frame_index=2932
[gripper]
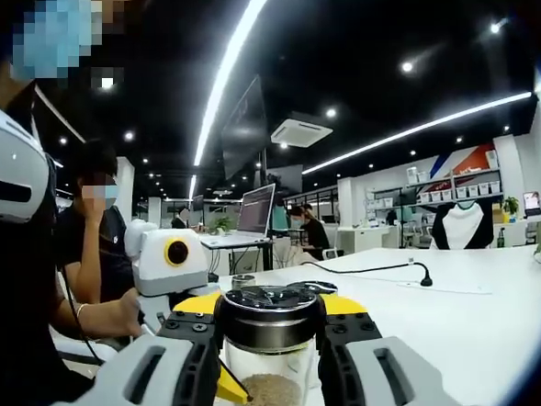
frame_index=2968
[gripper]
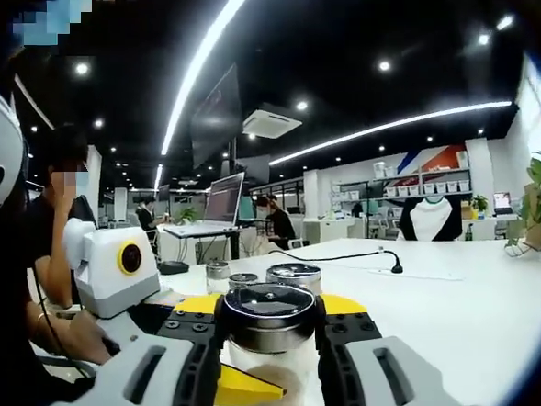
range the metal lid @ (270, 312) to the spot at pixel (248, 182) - 2.09 m
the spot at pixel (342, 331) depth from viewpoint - 0.06 m
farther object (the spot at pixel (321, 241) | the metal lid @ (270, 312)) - the spot at pixel (321, 241)
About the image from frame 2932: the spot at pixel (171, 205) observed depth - 4.96 m
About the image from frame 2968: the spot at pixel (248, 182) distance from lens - 2.14 m
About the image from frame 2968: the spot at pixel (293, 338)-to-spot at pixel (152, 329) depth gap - 0.05 m
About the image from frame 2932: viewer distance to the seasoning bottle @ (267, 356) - 0.07 m
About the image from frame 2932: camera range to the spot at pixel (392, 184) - 4.71 m
